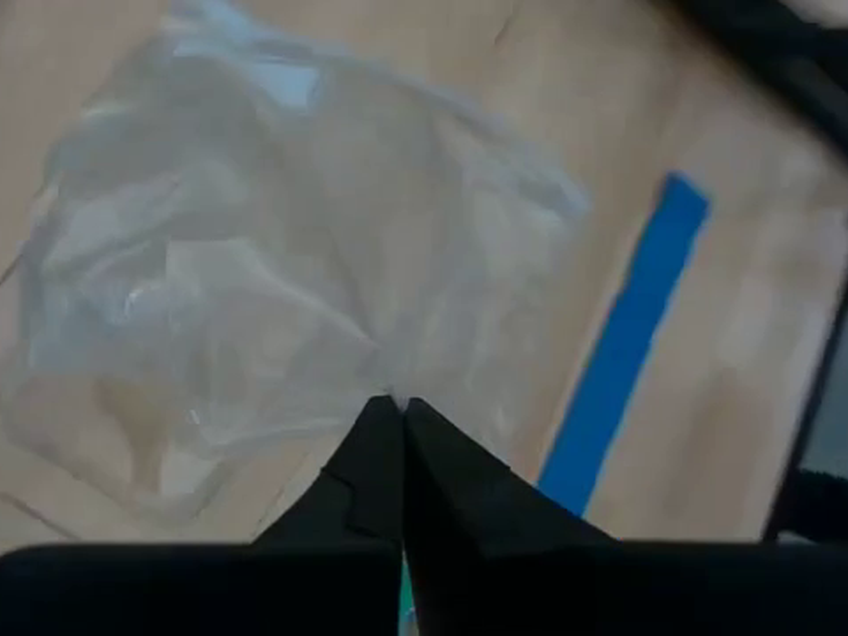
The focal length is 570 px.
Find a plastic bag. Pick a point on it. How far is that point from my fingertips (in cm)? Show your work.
Where the fingertips would meet: pixel (397, 423), depth ~ 11.0 cm
Plastic bag: pixel (295, 248), depth ~ 37.7 cm
Forward = object depth - fingertip depth = 37.7 - 11.0 = 26.7 cm
Right of the fingertips ~ -4.2 cm
Down from the fingertips ~ -6.8 cm
Total distance = sqrt(forward**2 + right**2 + down**2) = sqrt(26.7**2 + (-4.2)**2 + (-6.8)**2) = 27.9 cm
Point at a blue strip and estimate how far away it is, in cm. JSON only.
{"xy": [598, 407], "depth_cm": 44.7}
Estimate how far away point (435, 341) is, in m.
0.41
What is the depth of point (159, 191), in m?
0.35
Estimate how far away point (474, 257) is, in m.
0.42
